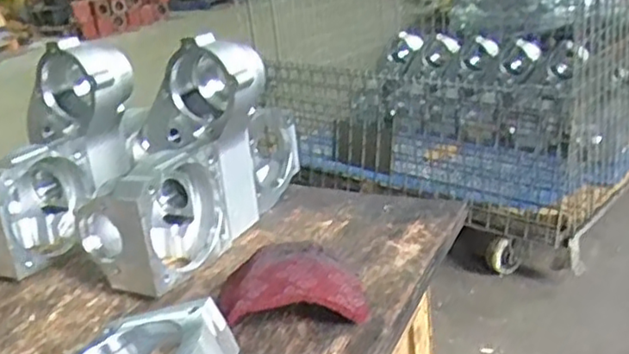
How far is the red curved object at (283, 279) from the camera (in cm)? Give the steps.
Edge pixels: (216, 300), (366, 297)
Physical size ≈ 20.1 cm
Size in pixels = √((366 − 216)² + (300 − 297)²) = 150 px
Focal length ≈ 660 px
Depth = focal length × physical size / size in pixels = 660 × 20.1 / 150 = 88.4 cm
